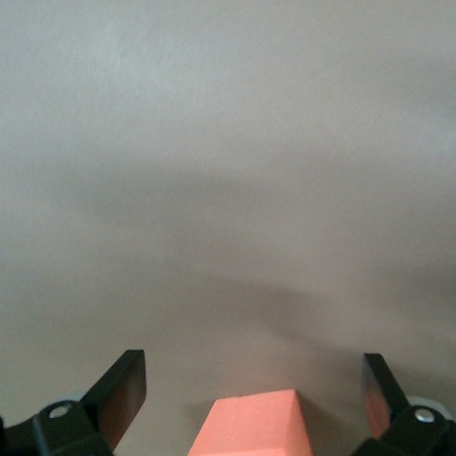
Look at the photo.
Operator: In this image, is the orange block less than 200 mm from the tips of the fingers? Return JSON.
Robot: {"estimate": true}
